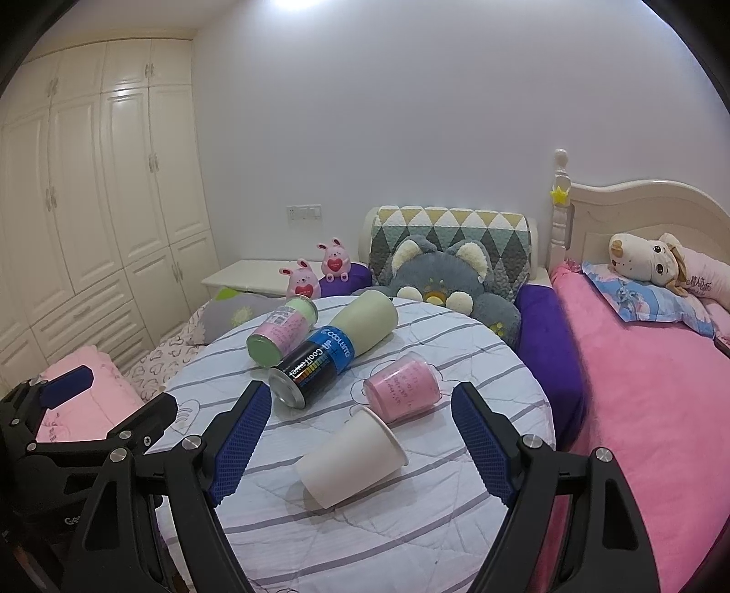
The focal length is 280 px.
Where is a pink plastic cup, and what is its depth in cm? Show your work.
Pixel: (401, 390)
Opposite edges: (387, 366), (416, 413)
Apparent span = sqrt((416 - 387)^2 + (413 - 366)^2) = 55 px
Actual span: about 6.1 cm
Distance from the camera = focal length * actual span / apparent span = 280 * 6.1 / 55 = 31.1 cm
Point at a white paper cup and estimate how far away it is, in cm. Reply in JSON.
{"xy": [363, 451], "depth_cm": 21.4}
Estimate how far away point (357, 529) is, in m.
0.193
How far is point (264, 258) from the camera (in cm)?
179.3
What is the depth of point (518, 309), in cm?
81.8
